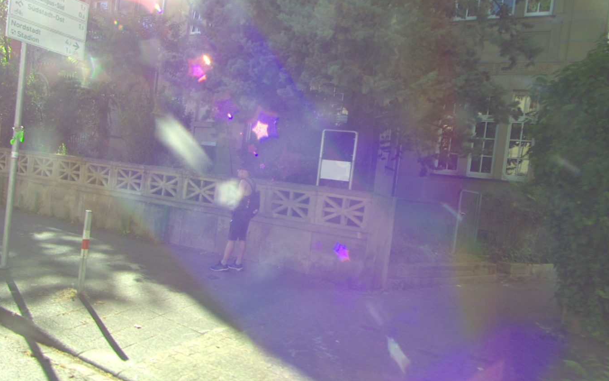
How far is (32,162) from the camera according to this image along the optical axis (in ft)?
33.6

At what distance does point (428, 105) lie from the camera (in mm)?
5119

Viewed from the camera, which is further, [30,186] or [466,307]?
[30,186]

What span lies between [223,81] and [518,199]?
22.8 feet

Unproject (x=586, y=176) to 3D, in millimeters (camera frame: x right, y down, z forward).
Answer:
(3165, -144, 5183)

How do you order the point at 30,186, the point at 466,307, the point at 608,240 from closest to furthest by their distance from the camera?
the point at 608,240, the point at 466,307, the point at 30,186

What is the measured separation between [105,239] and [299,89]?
4981 mm

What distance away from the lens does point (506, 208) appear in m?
9.93

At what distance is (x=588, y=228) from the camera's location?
5.22 meters

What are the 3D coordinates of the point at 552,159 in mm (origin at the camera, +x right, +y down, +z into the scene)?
(2746, -325, 5091)

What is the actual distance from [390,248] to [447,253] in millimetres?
3143

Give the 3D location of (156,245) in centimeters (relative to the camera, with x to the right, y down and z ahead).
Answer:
(-280, 99, 821)

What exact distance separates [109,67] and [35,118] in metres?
3.98

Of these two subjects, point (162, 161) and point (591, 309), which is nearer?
point (591, 309)

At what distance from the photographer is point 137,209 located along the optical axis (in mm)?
8722

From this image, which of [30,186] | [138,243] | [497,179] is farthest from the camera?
[497,179]

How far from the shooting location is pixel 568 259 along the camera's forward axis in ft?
18.2

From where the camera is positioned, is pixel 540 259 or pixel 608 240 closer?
pixel 608 240

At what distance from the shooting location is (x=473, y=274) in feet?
27.5

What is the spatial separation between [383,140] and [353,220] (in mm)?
4011

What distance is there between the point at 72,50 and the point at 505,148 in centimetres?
1002

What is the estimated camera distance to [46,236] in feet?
25.3

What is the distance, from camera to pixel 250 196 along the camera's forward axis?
6793 mm
